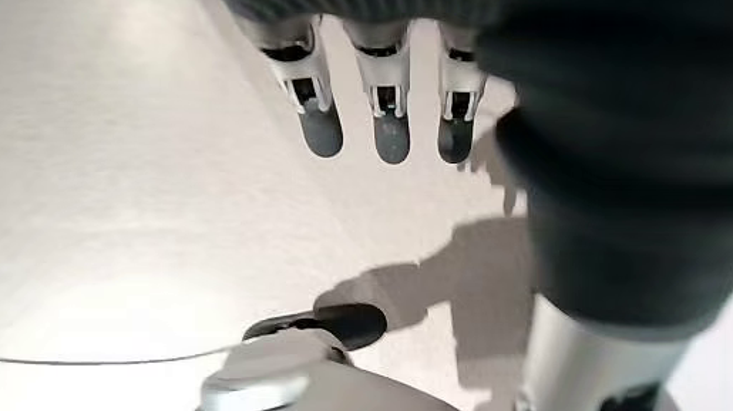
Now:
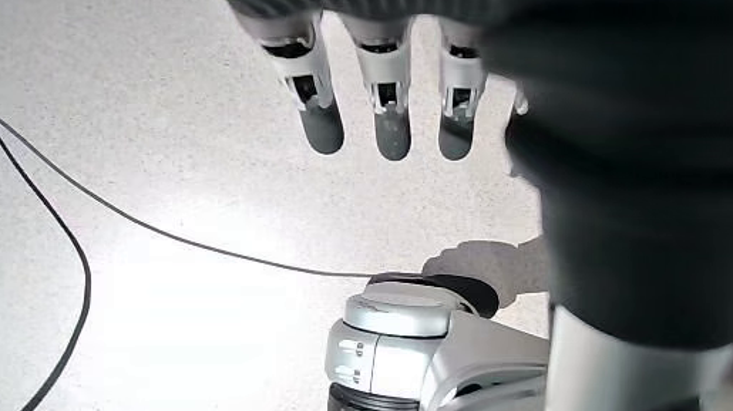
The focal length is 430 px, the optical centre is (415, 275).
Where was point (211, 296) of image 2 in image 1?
[61, 395]
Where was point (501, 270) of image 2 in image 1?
[380, 290]
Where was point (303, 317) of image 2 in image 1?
[178, 391]
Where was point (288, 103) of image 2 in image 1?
[107, 166]
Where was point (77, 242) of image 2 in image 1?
out of view
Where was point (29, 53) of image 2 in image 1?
out of view
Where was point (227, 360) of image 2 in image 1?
out of view
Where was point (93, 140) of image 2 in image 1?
out of view
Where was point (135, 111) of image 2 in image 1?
out of view
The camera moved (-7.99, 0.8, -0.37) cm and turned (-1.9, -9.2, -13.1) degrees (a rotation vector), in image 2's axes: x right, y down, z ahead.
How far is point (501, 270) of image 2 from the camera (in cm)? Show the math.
Same point in image 1: (380, 290)
Lens distortion: small
With the camera's turn undone = (380, 290) rotated by (1.9, 9.2, 13.1) degrees = (448, 275)
Disparity in x = 448 - 501 = -53 px
Pixels from centre = 448 - 415 = 33 px
Depth = (focal length * move right - pixels from centre * move ahead) / disparity = (430 * (-7.99) - 33 * (-0.37)) / (-53) = (-3435.7 - (-12.21)) / (-53) = -3423.49 / (-53) = 64.6 cm
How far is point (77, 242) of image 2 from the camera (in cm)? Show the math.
Same point in image 1: out of view, so can't triangulate
Estimated depth ≈ 61.4 cm
